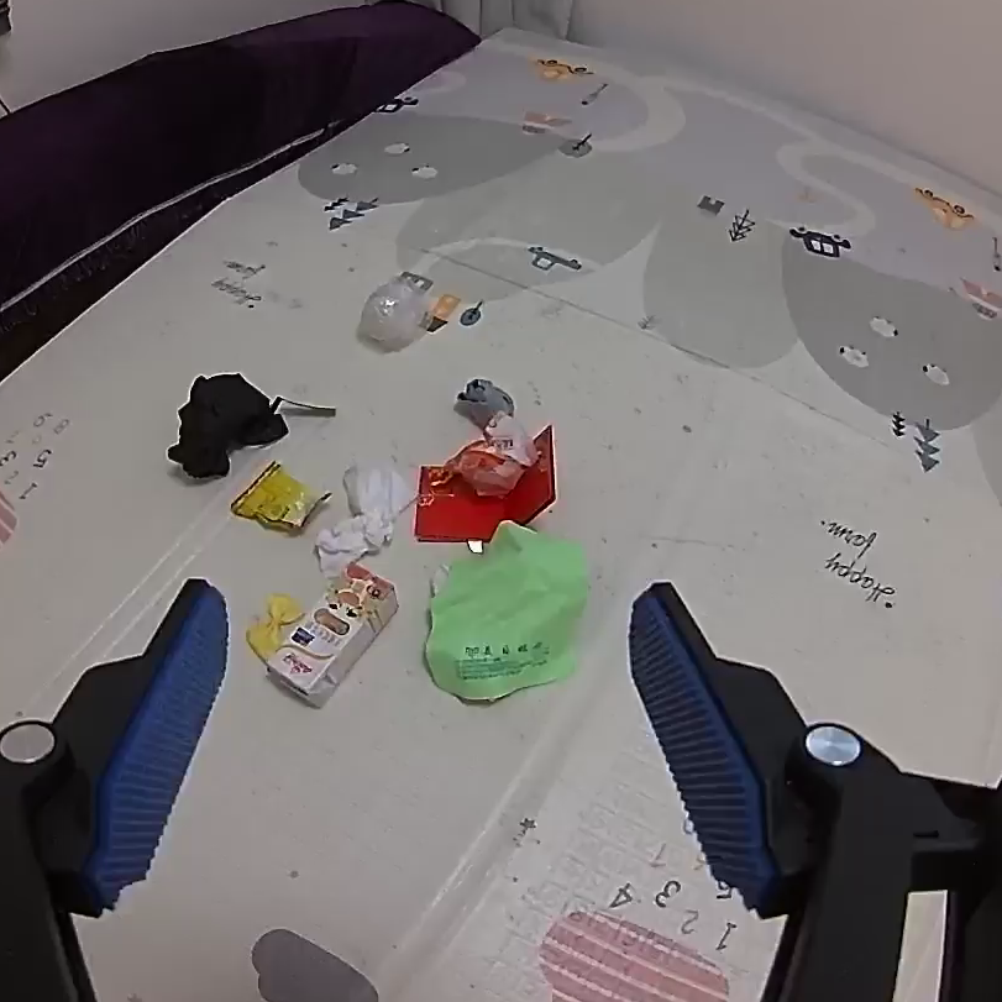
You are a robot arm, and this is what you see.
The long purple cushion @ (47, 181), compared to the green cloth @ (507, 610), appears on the left side in the image.
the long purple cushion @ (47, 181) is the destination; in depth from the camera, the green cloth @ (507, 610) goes farther
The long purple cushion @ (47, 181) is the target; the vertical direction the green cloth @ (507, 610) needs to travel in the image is up.
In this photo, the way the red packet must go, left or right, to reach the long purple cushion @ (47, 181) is left.
